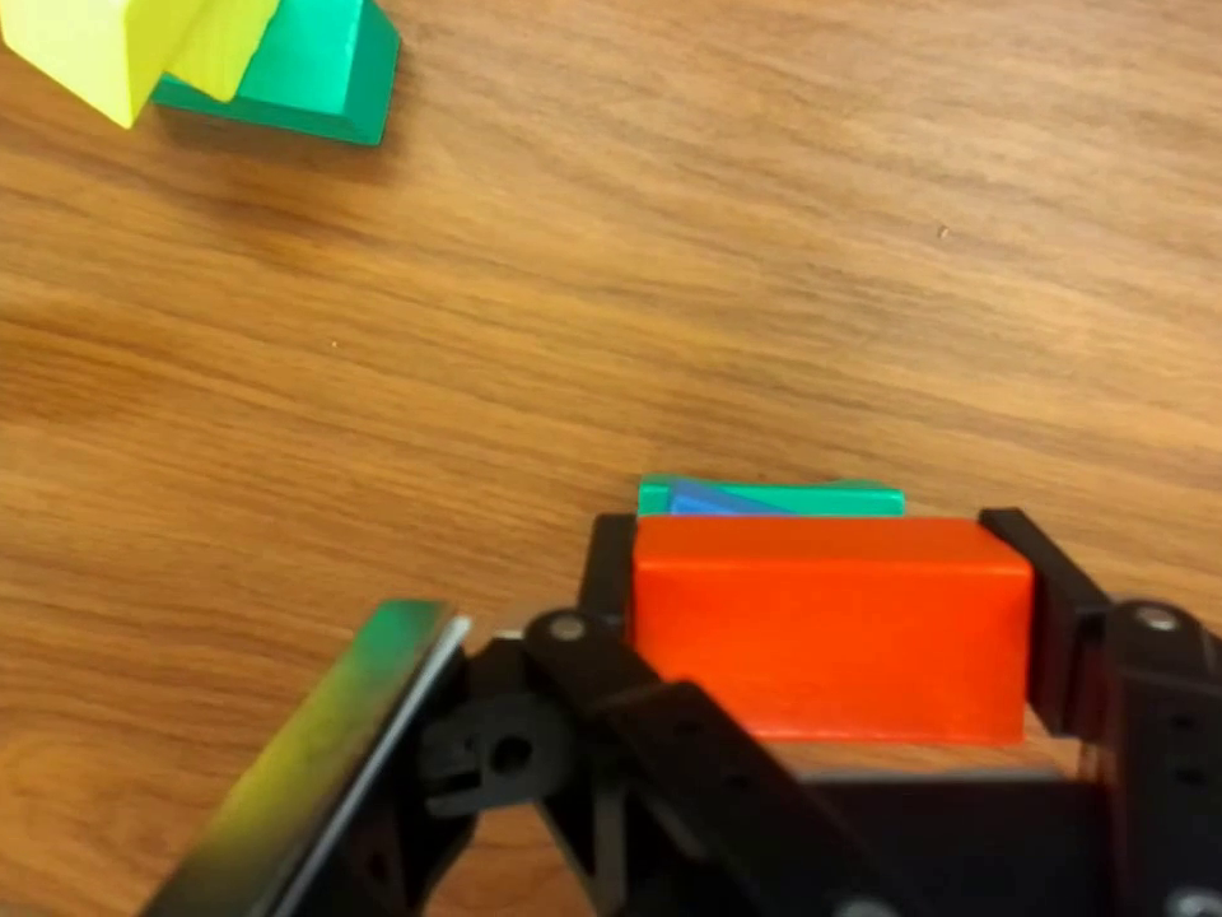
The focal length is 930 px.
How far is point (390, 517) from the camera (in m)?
0.248
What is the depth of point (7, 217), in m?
0.243
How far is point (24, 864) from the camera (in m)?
0.259
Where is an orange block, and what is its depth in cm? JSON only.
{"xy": [835, 637], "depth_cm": 14.0}
